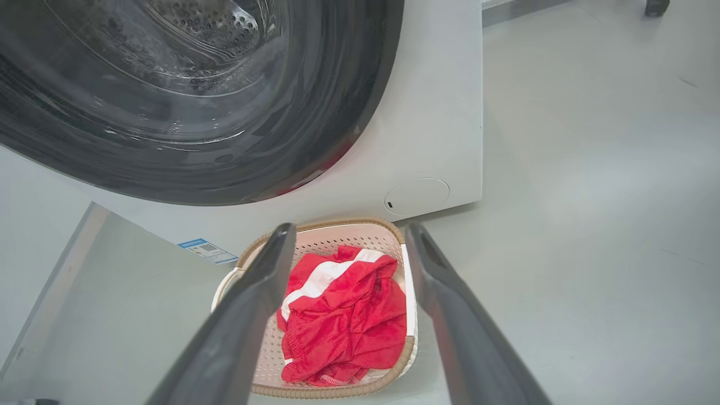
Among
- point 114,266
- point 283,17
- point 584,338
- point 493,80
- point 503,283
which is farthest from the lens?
point 114,266

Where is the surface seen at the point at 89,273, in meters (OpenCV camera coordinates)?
(-0.911, 0.168, 0.901)

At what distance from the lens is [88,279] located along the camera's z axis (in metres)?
0.889

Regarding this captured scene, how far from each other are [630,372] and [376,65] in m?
0.454

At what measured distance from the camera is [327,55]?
281 millimetres

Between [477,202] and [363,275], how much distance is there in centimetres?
26.8

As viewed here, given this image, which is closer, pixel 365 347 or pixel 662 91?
pixel 365 347

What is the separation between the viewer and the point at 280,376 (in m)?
0.376

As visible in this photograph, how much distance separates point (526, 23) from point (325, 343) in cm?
93.5

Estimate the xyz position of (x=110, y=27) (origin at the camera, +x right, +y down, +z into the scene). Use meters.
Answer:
(-0.267, -0.209, 0.280)

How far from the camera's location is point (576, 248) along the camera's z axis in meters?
0.414

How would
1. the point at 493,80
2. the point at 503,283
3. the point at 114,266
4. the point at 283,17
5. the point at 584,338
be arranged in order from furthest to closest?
the point at 114,266 → the point at 493,80 → the point at 503,283 → the point at 584,338 → the point at 283,17

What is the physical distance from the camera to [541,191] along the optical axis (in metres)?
0.484

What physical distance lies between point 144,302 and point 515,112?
1059mm

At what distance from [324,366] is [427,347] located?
156mm

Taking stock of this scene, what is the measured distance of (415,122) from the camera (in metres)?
0.350

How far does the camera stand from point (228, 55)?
12.02 inches

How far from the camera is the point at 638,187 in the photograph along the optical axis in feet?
1.390

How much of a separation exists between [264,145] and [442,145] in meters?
0.236

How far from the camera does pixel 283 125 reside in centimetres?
33.3

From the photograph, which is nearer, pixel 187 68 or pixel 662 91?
pixel 187 68

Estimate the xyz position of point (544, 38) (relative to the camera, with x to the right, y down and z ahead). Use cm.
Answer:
(46.0, -46.5, 67.9)

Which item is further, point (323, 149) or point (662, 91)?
point (662, 91)
